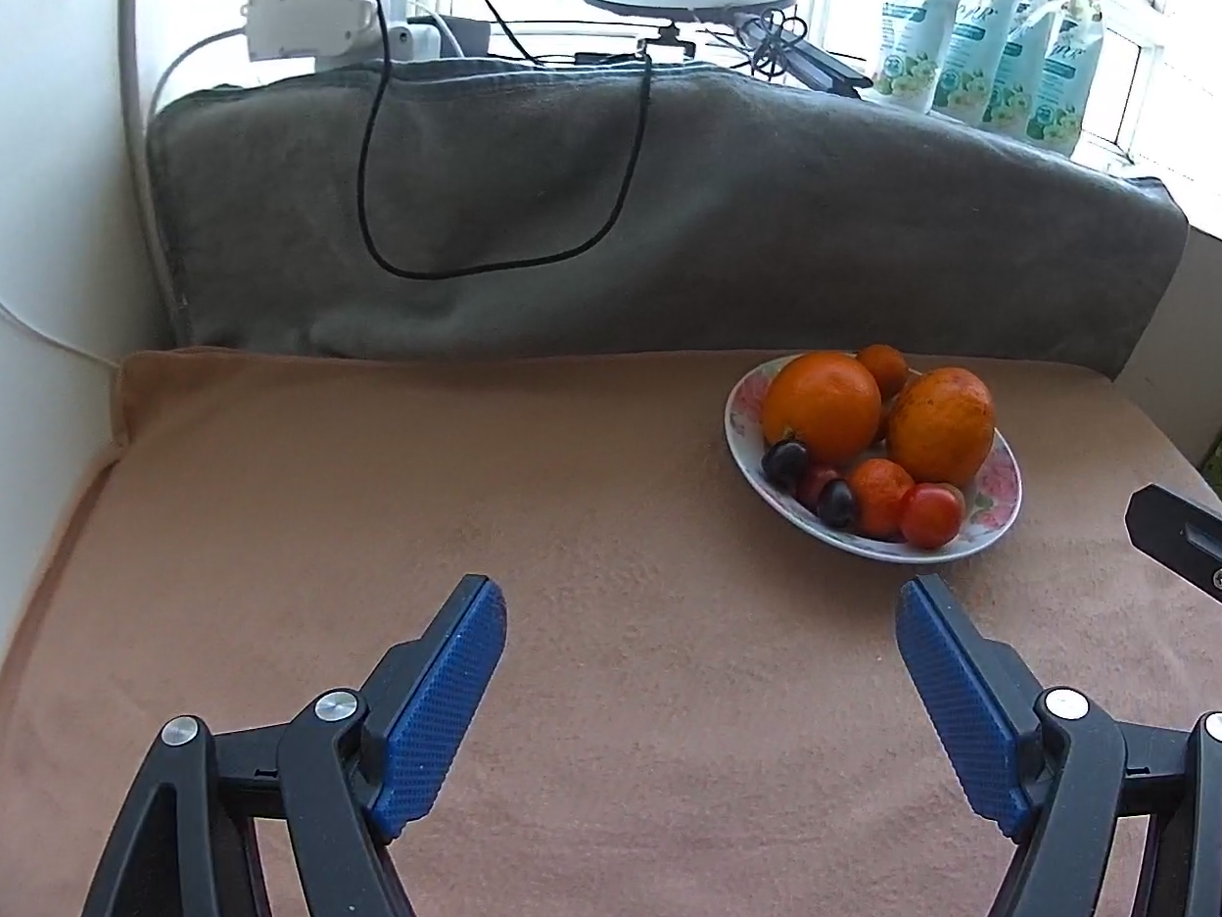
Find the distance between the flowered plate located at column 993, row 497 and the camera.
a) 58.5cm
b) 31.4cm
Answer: b
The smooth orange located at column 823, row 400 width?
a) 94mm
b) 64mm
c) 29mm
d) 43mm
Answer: b
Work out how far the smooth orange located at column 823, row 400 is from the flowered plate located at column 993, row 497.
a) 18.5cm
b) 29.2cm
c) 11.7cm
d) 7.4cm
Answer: c
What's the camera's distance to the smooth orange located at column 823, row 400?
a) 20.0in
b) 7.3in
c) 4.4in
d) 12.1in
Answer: d
